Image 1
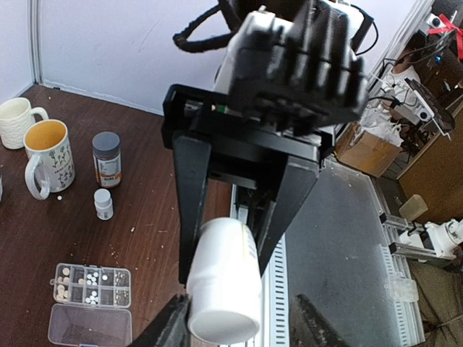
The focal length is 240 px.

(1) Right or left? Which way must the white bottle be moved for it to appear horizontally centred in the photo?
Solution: right
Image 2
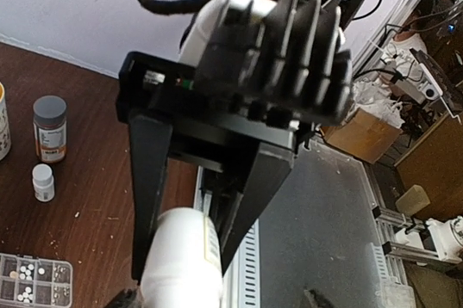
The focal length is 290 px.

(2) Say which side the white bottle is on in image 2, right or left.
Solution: left
